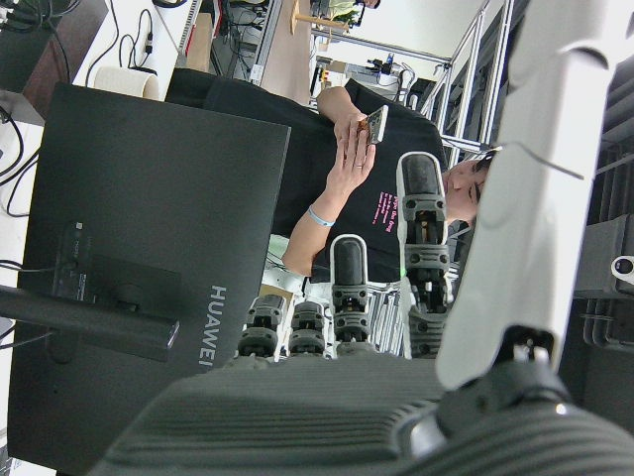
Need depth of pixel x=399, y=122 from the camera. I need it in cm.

approx. 125.0 centimetres

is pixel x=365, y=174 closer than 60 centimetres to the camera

no

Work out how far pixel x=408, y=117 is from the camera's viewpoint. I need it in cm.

approx. 126.7 centimetres

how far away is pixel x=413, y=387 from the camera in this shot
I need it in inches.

approx. 3.5 inches

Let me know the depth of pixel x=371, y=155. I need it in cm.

approx. 103.0 centimetres

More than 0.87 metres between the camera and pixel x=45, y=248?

no

